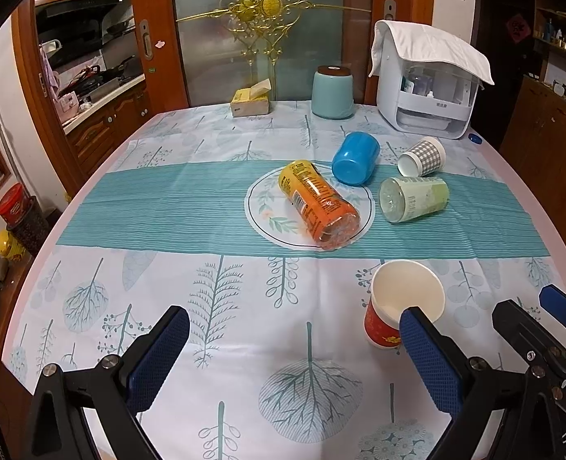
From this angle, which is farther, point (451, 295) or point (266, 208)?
point (266, 208)

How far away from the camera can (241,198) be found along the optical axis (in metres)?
0.40

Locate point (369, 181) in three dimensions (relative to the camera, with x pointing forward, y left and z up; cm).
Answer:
(42.2, -15.3, 8.6)

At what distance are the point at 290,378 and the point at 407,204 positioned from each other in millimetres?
258

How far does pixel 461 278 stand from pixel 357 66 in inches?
28.27

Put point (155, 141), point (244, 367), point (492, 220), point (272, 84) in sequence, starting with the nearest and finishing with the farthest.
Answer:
point (244, 367), point (492, 220), point (155, 141), point (272, 84)

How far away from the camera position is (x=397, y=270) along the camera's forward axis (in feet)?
0.69

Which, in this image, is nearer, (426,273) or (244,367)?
(426,273)

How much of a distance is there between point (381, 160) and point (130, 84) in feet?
6.14

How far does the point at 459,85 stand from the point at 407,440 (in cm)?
73.7

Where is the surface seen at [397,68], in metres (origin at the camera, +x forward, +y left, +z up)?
(0.456, -0.264, 0.384)

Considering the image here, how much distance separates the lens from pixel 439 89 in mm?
474

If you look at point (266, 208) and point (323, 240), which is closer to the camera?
point (323, 240)

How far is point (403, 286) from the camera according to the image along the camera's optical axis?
20.0 cm

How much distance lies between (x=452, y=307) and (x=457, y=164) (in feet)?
1.30

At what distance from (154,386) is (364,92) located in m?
0.90

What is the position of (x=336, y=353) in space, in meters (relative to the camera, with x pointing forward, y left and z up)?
(0.231, -0.054, -0.126)

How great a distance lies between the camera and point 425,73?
0.45m

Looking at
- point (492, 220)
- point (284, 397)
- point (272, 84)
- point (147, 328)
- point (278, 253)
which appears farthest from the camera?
point (272, 84)

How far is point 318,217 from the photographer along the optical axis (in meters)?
0.29

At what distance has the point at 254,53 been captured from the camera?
0.65 metres

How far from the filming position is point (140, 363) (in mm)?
67

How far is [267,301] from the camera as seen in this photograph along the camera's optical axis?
27.7 cm
